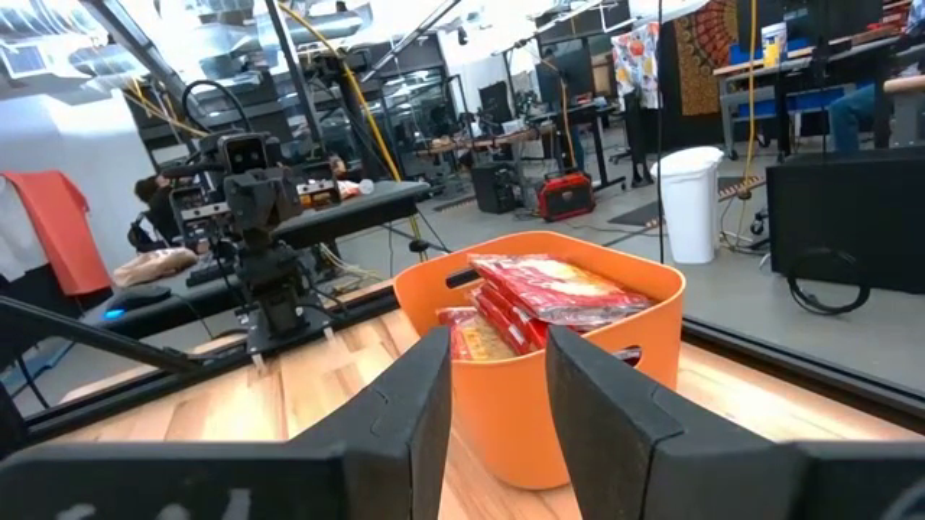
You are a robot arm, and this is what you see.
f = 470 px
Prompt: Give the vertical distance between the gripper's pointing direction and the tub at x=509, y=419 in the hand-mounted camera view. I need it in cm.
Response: 14.3 cm down

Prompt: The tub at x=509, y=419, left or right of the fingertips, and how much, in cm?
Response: 2.1 cm right

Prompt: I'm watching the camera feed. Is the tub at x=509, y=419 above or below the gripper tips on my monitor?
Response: below

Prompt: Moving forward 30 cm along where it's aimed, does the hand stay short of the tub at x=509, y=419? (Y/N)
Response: N

